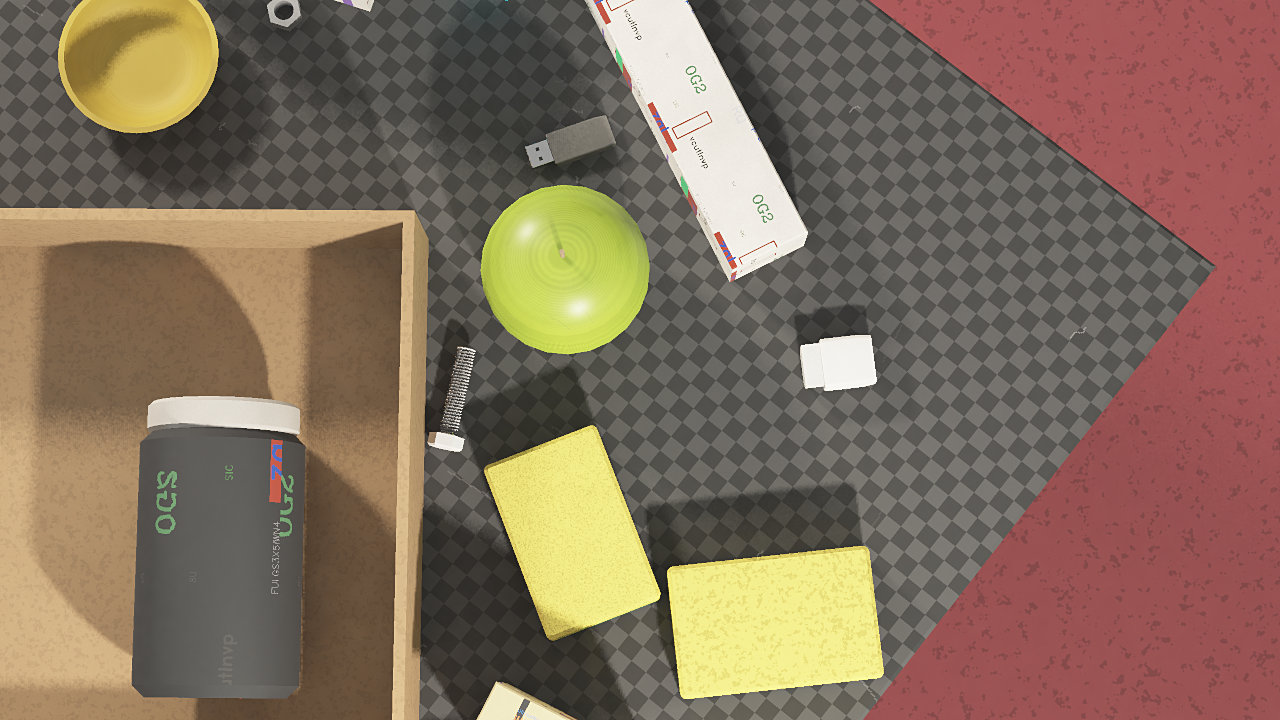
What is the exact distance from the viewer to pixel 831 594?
3.961 ft

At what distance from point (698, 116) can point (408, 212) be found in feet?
0.515

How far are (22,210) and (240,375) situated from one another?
0.139 metres

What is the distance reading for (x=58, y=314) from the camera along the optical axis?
1.258m

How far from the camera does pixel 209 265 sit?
1.261 meters

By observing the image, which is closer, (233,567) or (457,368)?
(233,567)

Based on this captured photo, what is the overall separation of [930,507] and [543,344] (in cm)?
21.5

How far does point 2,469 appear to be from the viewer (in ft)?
4.090

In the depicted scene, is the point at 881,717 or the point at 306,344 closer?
the point at 306,344

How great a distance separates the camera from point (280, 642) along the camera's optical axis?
3.847 ft

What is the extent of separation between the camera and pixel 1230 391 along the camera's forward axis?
6.575 feet

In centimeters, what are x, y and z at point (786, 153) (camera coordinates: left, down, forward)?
(-7.6, -10.7, 127.0)

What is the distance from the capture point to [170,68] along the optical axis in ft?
4.180

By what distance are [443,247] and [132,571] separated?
0.747 ft

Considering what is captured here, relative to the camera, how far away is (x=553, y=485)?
1.219 meters

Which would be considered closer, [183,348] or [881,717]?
[183,348]

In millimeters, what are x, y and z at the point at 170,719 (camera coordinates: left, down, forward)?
(235, 180, 1229)
